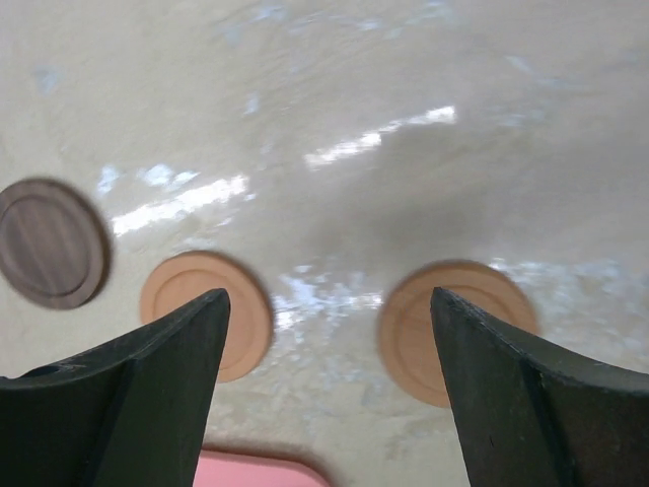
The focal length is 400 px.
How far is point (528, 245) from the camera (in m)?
0.22
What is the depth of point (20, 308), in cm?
28.8
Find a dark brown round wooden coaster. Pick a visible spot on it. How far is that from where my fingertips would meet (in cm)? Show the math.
Where the fingertips would meet: at (328, 297), depth ≈ 14.9 cm
Dark brown round wooden coaster: at (55, 256), depth ≈ 26.4 cm
Forward = object depth - fingertip depth = 26.4 - 14.9 = 11.5 cm
Right of the fingertips ≈ -18.4 cm
Down from the fingertips ≈ -1.4 cm
Total distance = √(forward² + right² + down²) = √(11.5² + (-18.4)² + (-1.4)²) = 21.7 cm
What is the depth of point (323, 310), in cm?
24.7
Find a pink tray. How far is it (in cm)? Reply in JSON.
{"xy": [219, 469], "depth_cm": 28.5}
